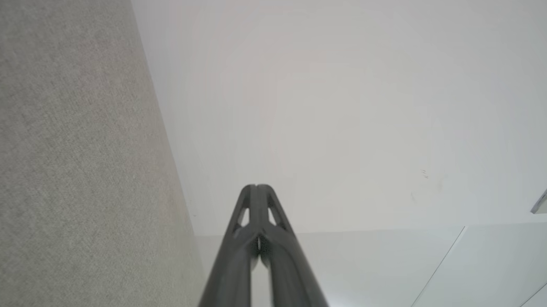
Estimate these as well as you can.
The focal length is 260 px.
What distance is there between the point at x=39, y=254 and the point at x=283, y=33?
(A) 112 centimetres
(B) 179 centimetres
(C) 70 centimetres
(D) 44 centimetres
(D)

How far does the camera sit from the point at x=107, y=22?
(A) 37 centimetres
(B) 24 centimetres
(B)

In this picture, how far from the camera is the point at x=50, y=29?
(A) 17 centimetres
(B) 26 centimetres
(A)

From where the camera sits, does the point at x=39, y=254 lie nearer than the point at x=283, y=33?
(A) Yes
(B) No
(A)

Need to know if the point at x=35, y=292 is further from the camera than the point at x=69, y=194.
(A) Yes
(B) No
(B)

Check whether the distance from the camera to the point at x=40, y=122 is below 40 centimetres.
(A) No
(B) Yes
(B)

